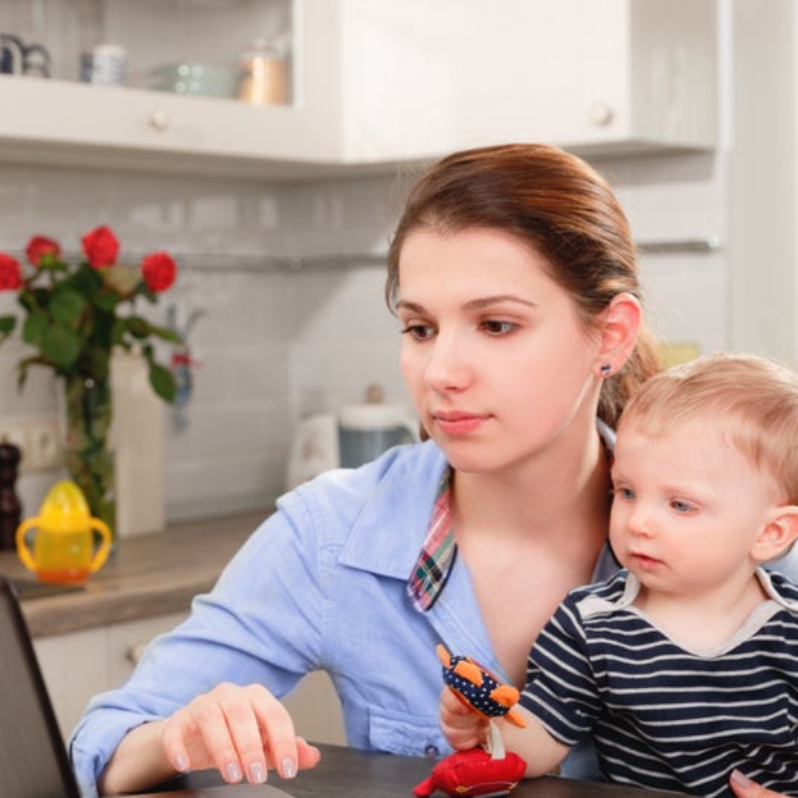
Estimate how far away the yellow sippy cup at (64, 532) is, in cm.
268.4
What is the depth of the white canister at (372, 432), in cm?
347.7
